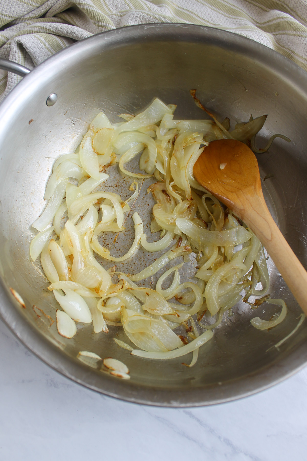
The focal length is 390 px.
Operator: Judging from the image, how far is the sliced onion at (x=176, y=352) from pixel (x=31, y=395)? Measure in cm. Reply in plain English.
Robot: From the sliced onion at (x=176, y=352) to pixel (x=31, y=395) it is 13.4 centimeters.
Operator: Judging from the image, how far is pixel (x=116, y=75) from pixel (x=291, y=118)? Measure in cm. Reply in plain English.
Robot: From pixel (x=116, y=75) to pixel (x=291, y=118) it is 17.6 centimeters.
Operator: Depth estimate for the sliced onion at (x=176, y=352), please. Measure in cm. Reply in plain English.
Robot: The sliced onion at (x=176, y=352) is at a depth of 33.7 centimeters.
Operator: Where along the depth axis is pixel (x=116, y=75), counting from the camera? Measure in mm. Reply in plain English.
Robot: The z-distance from the camera to pixel (x=116, y=75) is 387 millimeters.
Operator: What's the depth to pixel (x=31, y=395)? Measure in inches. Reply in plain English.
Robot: Pixel (x=31, y=395) has a depth from the camera of 13.5 inches.
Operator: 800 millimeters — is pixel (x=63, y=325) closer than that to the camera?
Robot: yes
